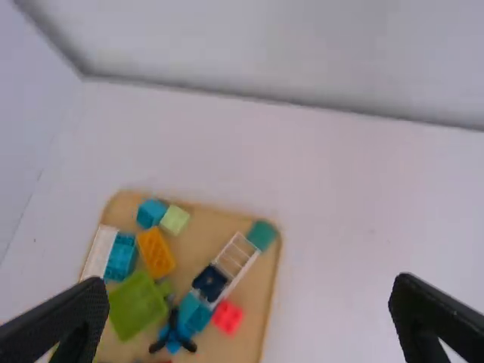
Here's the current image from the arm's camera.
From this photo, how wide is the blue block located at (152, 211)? About 36 mm
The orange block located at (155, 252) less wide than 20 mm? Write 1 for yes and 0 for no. 0
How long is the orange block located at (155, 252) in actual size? About 67 mm
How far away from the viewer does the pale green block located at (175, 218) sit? About 409 mm
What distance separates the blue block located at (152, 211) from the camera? About 411 mm
